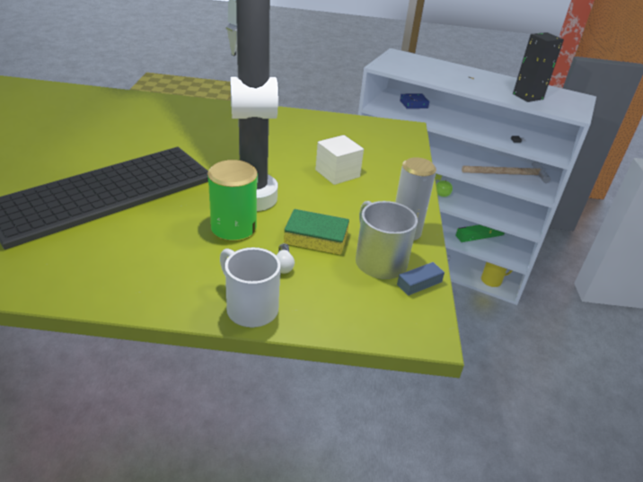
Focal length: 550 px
How long would a straight line from the keyboard at (90, 196) to the block at (339, 159) be (mm)?
=> Best guess: 433 mm.
For this image, determine the depth of the bulb at (285, 258). In mm, please.
=> Maybe 806 mm.
dist point (620, 264) to the sponge at (316, 232) (mm)?
=> Around 1554 mm.
I'd like to know the distance between point (537, 66) and the bulb at (285, 258). In mm, please.
=> About 1214 mm, straight-line.
How far from the camera would you say the block at (339, 159) is (mm)?
=> Looks like 1005 mm.
